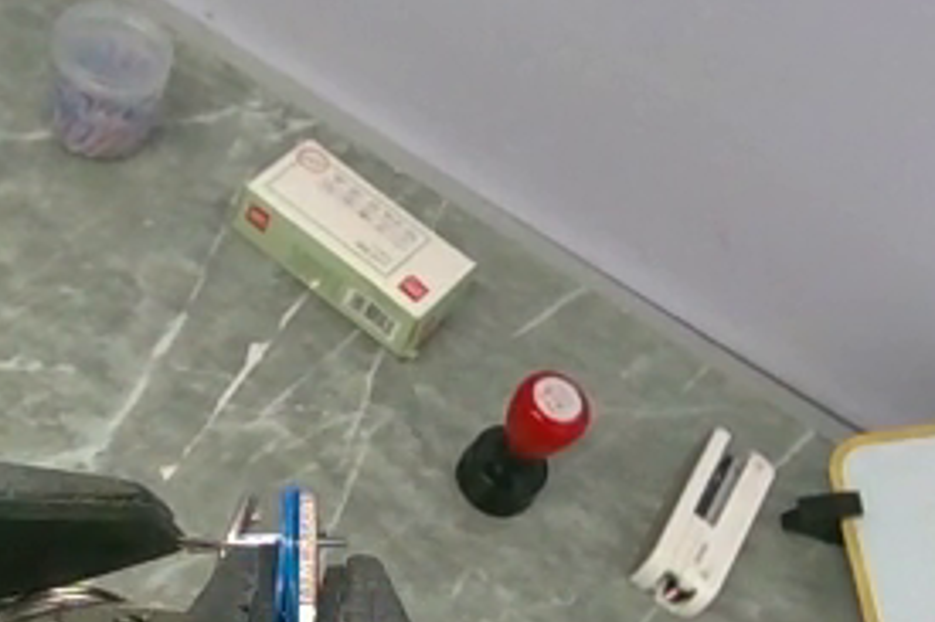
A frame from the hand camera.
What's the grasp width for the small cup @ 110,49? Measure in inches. ~2.1 inches
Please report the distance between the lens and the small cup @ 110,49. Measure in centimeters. ~66.0 centimeters
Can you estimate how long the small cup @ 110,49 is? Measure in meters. ~0.077 meters
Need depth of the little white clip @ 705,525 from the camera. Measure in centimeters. ~64.6 centimeters
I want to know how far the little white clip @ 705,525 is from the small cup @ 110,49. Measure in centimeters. ~37.3 centimeters
